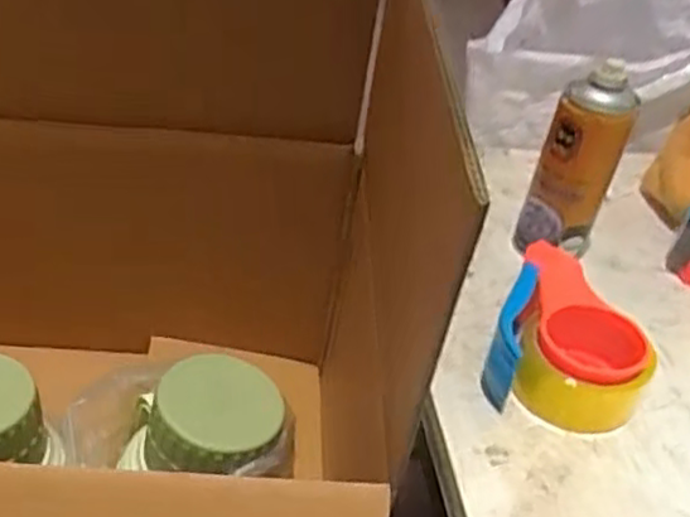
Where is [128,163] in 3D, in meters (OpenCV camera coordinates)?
(-0.222, -0.097, 0.845)

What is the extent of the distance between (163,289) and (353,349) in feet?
0.883

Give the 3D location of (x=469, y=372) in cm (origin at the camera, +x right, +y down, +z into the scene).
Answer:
(9.7, 9.1, 68.0)

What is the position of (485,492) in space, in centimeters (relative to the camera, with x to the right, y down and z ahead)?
(9.5, 16.2, 58.9)

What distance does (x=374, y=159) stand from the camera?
81.1 centimetres

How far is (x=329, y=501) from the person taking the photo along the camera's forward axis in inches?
19.92

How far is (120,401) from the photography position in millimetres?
666

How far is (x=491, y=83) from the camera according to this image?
0.921 meters

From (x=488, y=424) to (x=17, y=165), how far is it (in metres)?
0.544

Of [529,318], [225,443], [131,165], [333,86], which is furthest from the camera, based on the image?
[333,86]

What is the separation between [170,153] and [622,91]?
411 mm

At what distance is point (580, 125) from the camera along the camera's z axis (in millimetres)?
726

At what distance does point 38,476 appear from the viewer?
0.490 metres

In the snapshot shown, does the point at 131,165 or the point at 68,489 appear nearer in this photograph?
the point at 68,489

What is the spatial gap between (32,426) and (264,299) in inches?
21.60

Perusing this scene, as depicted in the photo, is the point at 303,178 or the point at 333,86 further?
the point at 333,86

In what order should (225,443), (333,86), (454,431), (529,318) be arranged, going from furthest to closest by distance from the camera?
(333,86) → (529,318) → (454,431) → (225,443)

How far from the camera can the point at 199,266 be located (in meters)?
1.020

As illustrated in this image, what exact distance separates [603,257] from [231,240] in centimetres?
40.9

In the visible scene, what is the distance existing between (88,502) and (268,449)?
0.126 meters

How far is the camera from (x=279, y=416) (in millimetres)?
578

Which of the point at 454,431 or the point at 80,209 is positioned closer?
the point at 454,431

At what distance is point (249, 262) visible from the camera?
104.3 cm
